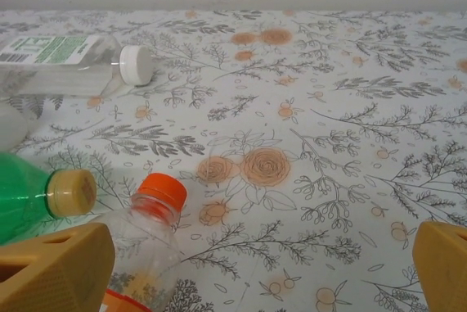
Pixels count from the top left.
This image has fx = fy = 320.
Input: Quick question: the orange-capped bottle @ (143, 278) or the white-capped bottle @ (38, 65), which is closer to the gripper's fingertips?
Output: the orange-capped bottle
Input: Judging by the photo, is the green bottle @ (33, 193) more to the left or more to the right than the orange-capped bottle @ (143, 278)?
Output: left
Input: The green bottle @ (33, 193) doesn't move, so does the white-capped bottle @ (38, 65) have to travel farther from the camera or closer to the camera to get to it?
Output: closer
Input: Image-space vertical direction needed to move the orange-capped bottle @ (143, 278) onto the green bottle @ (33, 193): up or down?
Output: up
